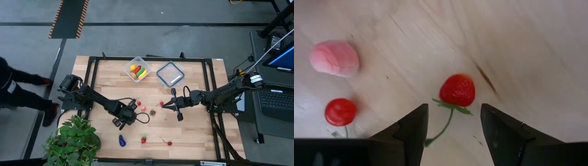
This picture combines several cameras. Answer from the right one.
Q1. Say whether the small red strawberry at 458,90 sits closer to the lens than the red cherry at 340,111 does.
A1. yes

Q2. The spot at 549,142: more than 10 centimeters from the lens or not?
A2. no

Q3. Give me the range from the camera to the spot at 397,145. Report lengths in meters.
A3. 0.048 meters

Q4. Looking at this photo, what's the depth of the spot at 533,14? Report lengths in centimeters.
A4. 9.1 centimeters

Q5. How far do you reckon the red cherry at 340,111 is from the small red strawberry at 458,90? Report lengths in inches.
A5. 4.2 inches

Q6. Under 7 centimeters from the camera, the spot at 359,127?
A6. no

